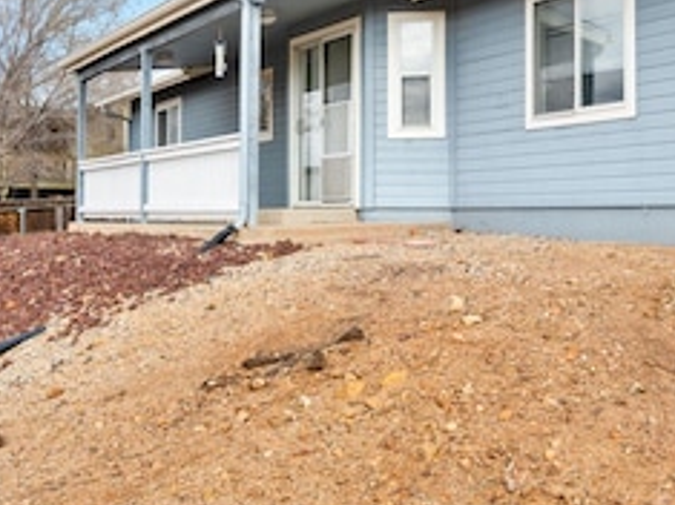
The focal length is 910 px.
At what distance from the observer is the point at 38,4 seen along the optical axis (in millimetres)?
22351

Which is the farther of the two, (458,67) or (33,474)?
(458,67)

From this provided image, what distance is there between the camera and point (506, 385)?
435 cm

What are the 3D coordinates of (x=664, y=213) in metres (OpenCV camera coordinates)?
(3.18, -0.38, 8.55)

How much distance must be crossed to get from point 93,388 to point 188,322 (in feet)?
3.38

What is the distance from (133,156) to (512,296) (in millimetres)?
9427

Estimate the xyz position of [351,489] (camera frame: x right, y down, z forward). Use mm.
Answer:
(72, 980, 3814)

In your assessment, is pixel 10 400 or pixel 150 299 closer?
pixel 10 400

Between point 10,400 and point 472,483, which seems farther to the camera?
point 10,400

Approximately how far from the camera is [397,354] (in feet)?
16.3

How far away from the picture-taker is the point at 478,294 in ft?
19.1

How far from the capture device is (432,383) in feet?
14.8

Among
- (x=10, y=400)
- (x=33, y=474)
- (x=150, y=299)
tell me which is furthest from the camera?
(x=150, y=299)

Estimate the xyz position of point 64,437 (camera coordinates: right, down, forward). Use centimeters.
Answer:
(-155, 107, 550)

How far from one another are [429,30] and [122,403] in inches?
286

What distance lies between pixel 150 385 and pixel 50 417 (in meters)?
0.68

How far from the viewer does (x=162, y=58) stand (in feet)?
56.1

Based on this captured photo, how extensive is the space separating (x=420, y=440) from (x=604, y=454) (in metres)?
0.81

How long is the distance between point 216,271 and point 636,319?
4.81m

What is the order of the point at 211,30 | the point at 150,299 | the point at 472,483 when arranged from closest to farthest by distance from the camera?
the point at 472,483 < the point at 150,299 < the point at 211,30

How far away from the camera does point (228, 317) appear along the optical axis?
22.2ft

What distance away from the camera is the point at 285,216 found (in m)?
11.5

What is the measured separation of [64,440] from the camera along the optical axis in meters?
5.45
